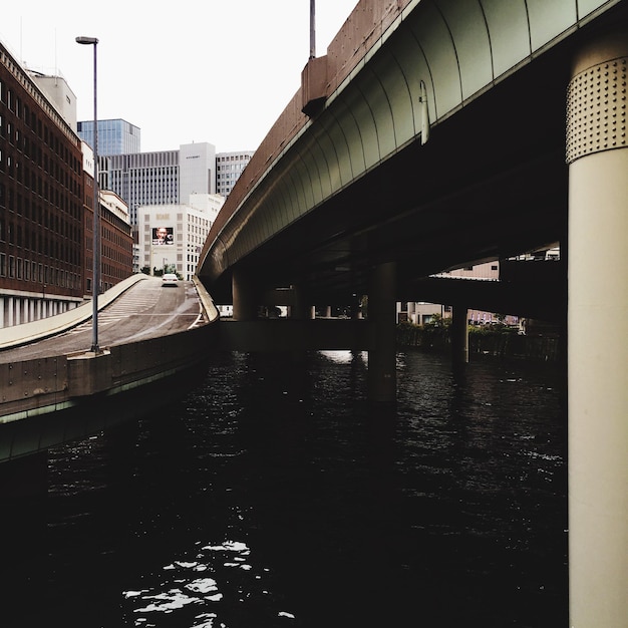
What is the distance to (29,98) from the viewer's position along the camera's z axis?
227 ft

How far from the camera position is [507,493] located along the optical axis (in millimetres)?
21750

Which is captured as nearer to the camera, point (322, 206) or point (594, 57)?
point (594, 57)

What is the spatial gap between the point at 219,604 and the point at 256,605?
0.81 metres

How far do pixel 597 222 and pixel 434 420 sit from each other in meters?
29.2

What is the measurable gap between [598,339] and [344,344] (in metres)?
34.6

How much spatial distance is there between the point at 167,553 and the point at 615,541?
12.0 meters

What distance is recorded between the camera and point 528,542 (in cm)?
1719

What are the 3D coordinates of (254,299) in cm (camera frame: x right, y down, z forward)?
(-481, -117, 5238)

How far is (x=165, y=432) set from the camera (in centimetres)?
3234

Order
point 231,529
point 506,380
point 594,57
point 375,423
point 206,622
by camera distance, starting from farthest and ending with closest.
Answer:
point 506,380 > point 375,423 > point 231,529 > point 206,622 > point 594,57

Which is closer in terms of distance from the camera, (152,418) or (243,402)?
(152,418)

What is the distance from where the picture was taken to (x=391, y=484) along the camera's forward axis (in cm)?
2314

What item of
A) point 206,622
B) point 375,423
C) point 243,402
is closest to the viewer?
point 206,622

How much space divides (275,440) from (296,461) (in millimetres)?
4224

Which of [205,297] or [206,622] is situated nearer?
[206,622]

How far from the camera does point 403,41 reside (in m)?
12.2

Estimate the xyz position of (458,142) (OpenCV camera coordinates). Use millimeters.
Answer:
(2953, -3485, 13234)

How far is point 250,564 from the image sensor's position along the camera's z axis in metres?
16.0

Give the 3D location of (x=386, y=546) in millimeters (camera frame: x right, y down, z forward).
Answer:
(1905, 6083, 17016)

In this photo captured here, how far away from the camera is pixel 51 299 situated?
79.2m

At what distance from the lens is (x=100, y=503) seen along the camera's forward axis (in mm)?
20609

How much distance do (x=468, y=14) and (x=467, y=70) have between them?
2.74ft
